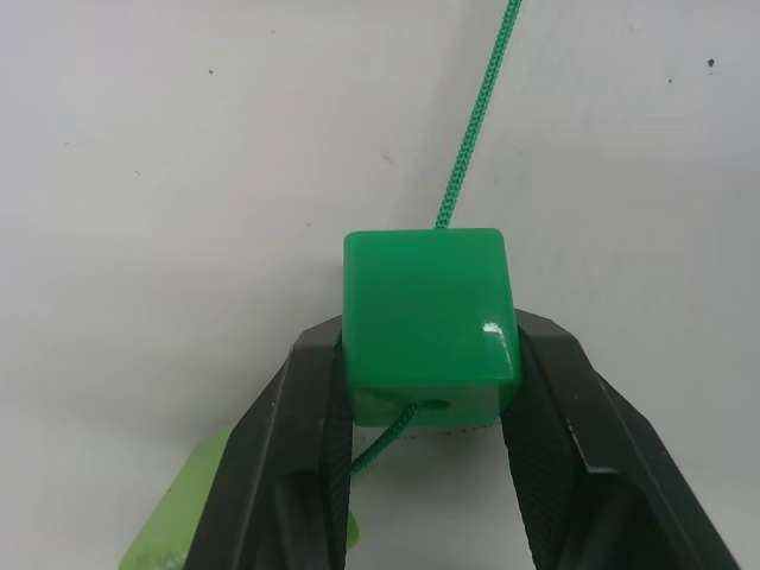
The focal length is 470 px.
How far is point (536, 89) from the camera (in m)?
0.117
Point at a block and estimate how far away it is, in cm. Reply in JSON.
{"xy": [430, 320], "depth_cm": 7.5}
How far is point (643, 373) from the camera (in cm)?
10.1
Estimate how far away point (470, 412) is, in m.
0.086
